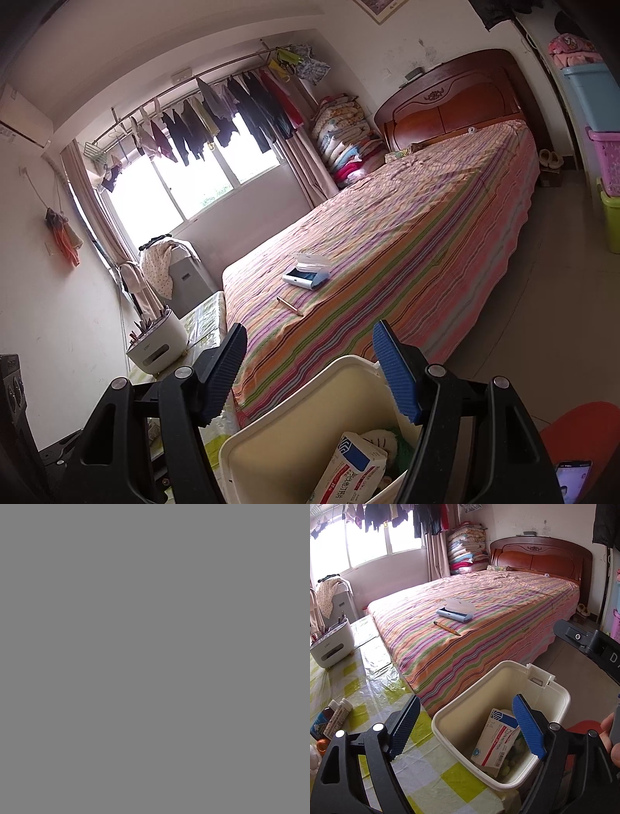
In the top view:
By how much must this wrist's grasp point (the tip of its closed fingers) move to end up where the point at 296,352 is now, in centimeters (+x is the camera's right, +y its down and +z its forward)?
(-2.5, 12.0, 27.1)

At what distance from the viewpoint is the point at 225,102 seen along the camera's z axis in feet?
6.35

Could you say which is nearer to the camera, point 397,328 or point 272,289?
point 397,328

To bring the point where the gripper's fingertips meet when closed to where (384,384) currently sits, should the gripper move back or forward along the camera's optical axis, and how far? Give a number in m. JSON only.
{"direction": "forward", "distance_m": 0.099}

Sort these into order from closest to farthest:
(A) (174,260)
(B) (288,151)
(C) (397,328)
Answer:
1. (C) (397,328)
2. (A) (174,260)
3. (B) (288,151)

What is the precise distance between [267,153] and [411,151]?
1.90 meters

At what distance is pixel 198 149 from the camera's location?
6.910ft

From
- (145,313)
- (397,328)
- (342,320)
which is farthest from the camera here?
(145,313)

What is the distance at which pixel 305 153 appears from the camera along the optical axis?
2763mm

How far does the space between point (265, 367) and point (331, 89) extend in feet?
10.48

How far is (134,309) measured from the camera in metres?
1.49

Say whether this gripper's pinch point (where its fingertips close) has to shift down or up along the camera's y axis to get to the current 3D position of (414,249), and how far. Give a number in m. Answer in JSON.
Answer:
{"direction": "up", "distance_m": 0.069}

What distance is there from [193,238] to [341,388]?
2.80 m

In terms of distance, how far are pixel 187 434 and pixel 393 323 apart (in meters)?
0.47

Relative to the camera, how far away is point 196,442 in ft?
0.14

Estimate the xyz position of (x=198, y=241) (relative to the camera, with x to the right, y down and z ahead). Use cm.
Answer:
(-133.7, -27.6, 264.3)

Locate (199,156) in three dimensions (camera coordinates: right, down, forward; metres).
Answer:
(-1.201, -1.164, 2.219)

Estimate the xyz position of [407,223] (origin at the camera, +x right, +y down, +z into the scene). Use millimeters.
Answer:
(235, -98, 539)

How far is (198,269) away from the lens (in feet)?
7.25

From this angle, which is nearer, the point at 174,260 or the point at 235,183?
the point at 174,260

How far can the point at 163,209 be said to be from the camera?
245.1 cm

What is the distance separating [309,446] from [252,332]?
285 millimetres

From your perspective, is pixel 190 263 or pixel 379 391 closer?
pixel 379 391

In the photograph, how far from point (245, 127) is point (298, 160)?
0.82m

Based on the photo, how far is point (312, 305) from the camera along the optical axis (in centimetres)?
44.4

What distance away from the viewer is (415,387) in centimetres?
6.8

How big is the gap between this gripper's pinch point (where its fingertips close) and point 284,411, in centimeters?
18.0
